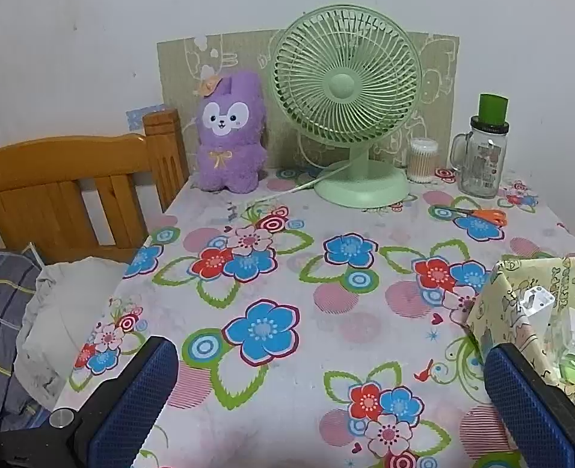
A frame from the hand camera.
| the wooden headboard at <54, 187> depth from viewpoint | 77.7 centimetres. |
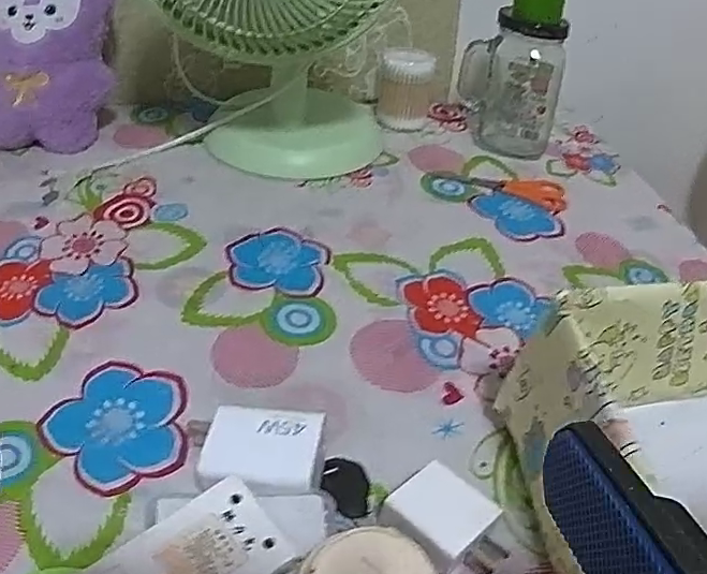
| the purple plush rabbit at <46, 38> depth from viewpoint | 51.6 centimetres. |
